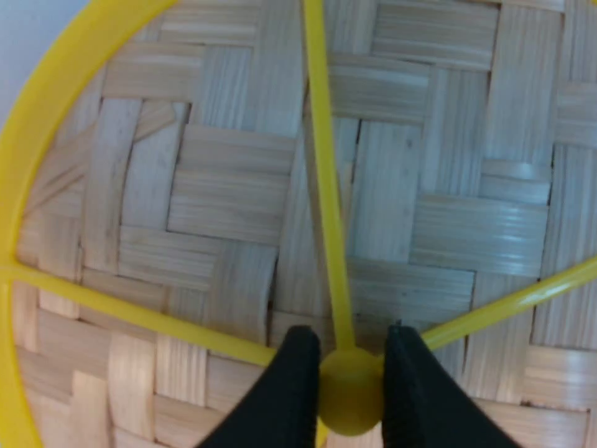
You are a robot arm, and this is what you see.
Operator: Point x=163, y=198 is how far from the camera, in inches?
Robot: 4.9
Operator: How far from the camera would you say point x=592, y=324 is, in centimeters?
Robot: 11.1
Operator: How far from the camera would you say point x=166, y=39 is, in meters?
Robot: 0.124
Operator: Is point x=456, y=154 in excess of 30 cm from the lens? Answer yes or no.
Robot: no
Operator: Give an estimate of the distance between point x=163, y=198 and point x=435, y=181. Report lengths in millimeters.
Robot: 58
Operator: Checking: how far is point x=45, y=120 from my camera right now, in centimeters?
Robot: 12.9
